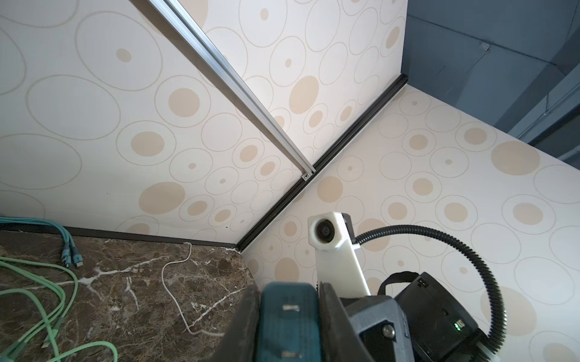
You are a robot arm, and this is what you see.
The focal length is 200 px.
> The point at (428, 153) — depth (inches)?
27.9 inches
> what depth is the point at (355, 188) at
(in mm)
783 millimetres
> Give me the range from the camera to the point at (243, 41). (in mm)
396 millimetres
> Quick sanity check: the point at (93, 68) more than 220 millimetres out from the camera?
yes
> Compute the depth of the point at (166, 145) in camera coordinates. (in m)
0.445 metres
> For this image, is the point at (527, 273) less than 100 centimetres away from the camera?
yes
